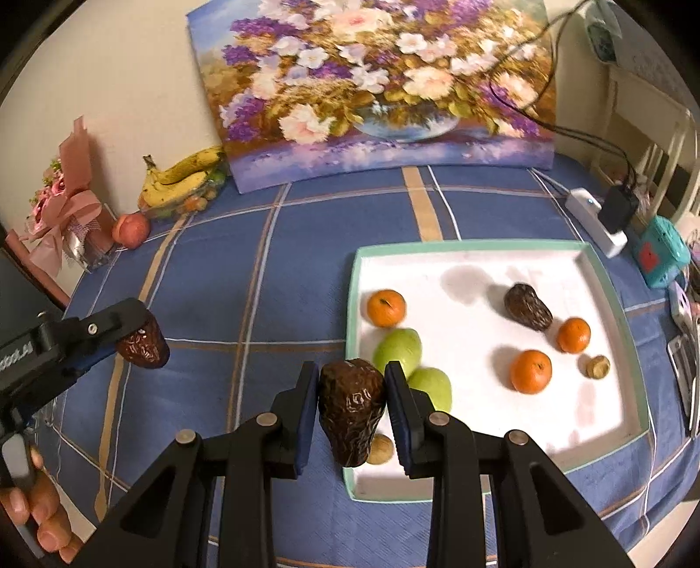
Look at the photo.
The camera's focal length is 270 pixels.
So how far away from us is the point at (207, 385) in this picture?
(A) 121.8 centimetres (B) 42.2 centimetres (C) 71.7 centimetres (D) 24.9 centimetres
D
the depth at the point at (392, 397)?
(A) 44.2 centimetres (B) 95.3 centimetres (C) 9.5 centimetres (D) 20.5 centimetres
C
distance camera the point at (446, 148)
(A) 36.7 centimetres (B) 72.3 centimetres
A
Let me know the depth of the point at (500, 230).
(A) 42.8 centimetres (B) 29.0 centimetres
B
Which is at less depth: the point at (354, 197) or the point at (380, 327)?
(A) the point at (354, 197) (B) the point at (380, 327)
B
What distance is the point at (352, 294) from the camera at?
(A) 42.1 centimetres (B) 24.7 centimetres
B
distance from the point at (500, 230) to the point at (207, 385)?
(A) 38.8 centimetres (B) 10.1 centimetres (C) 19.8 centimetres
A
